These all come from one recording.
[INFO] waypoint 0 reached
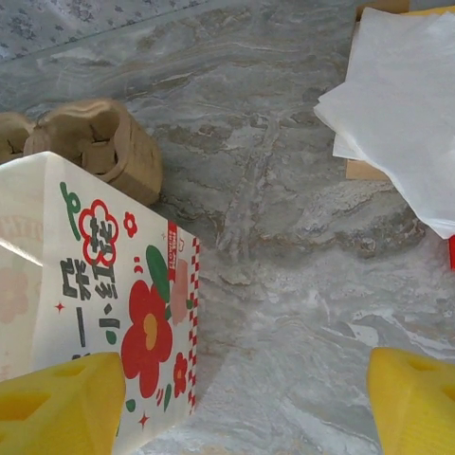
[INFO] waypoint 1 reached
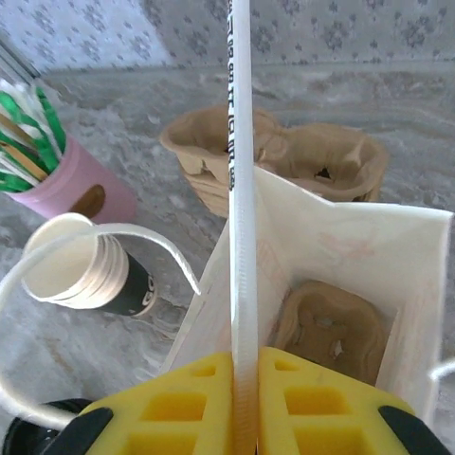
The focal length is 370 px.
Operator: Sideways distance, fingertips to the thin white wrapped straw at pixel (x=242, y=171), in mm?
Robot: Best guess: 1 mm to the left.
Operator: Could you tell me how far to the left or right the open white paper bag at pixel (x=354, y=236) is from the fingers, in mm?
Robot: It's 66 mm to the right.
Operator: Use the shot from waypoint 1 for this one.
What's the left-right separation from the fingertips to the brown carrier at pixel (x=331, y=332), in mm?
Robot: Maybe 96 mm to the right.
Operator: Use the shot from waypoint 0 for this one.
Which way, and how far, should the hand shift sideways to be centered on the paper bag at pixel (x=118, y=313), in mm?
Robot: For the paper bag at pixel (x=118, y=313): 96 mm to the left.
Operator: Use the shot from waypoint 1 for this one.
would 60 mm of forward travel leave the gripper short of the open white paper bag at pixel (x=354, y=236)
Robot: yes
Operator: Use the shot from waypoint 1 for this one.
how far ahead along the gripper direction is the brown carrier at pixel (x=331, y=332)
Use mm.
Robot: 243 mm.
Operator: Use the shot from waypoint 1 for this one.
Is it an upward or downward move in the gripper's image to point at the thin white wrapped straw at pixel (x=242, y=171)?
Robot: The answer is up.
